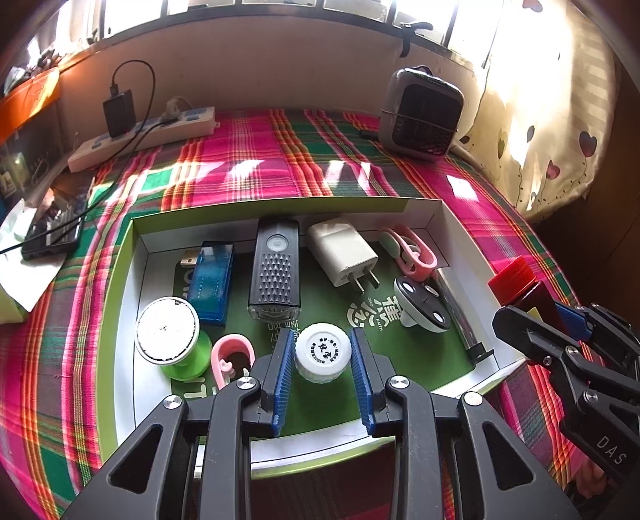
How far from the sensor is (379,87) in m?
0.383

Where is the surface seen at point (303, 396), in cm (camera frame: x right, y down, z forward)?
(-0.8, 6.4, 11.6)

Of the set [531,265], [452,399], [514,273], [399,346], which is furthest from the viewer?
[531,265]

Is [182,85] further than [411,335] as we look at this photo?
Yes

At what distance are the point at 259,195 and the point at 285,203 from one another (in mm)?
65

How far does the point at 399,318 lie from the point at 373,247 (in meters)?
0.060

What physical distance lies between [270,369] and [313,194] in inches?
6.86

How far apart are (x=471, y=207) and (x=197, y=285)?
31.6 centimetres

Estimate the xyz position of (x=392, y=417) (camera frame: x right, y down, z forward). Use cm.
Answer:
(2.3, 4.6, 6.6)

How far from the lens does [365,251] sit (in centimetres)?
15.7

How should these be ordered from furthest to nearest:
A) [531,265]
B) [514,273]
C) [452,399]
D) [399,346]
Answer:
1. [531,265]
2. [399,346]
3. [514,273]
4. [452,399]

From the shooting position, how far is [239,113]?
0.353 m

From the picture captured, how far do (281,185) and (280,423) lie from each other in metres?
0.204

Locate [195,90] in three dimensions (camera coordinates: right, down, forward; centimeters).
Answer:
(-22.1, -32.6, 31.1)

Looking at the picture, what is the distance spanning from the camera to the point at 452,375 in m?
0.132

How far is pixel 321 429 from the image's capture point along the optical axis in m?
0.106

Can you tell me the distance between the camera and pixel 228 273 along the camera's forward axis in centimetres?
13.9

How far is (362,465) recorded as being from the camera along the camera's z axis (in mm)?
97

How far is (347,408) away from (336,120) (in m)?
0.431

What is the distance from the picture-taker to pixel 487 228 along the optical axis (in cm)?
24.8

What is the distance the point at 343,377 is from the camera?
12.5 cm

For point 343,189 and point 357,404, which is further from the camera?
point 343,189

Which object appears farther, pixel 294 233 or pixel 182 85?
pixel 182 85
